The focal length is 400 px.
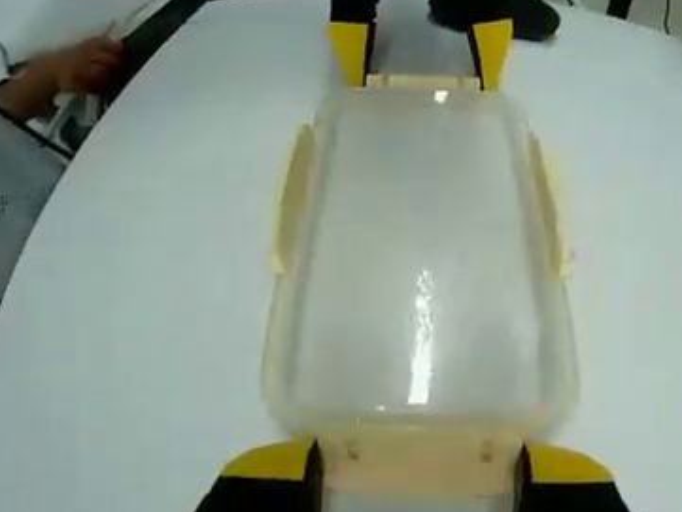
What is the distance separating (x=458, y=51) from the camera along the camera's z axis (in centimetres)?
24.0

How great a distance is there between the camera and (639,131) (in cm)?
18.7

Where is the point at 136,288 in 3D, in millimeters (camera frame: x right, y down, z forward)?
(-98, 15, 172)

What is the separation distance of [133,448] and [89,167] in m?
0.184

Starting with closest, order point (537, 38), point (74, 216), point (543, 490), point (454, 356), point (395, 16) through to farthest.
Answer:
1. point (543, 490)
2. point (454, 356)
3. point (74, 216)
4. point (537, 38)
5. point (395, 16)

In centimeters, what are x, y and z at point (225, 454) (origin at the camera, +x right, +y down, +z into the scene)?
(-4.5, 7.2, 12.9)

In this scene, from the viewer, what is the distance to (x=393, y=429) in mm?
115

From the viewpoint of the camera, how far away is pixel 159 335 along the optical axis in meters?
0.157

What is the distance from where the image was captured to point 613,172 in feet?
0.565

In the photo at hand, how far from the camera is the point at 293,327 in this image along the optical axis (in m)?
0.143

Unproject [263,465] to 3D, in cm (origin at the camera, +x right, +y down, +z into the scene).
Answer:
(-2.2, 5.3, 9.1)

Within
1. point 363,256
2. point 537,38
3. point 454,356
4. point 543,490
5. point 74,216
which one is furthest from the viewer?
point 537,38

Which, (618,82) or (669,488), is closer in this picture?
(669,488)

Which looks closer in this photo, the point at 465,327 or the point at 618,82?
the point at 465,327

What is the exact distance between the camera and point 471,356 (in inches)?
5.00

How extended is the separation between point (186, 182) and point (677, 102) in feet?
1.113

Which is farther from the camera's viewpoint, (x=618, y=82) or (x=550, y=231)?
(x=618, y=82)

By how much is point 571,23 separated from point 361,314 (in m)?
0.319

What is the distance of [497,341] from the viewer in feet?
0.423

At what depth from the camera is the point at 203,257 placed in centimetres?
17.5

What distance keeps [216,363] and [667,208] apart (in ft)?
0.755

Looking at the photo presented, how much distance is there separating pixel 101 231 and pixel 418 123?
179 millimetres

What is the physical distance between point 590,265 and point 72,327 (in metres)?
0.246
